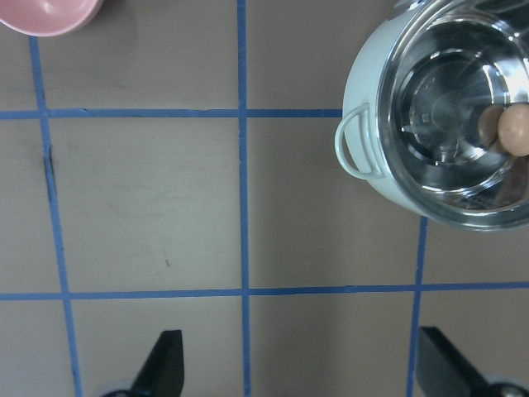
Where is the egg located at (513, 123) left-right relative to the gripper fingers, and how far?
right 26.5 cm

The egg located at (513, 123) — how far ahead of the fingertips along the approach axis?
28.0 cm

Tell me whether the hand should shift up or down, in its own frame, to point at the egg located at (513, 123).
up

